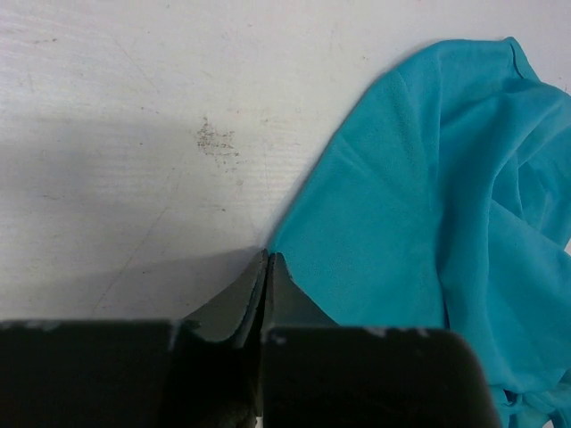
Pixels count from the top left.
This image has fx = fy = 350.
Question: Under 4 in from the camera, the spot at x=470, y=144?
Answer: No.

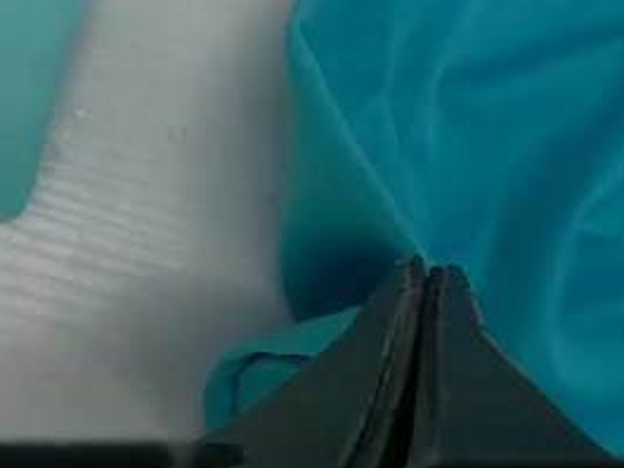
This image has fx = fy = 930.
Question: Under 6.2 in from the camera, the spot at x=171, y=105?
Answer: No.

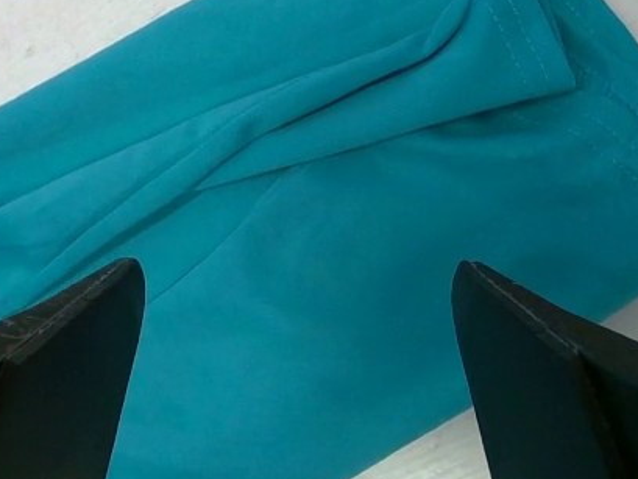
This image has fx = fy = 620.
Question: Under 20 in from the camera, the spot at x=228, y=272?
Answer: Yes.

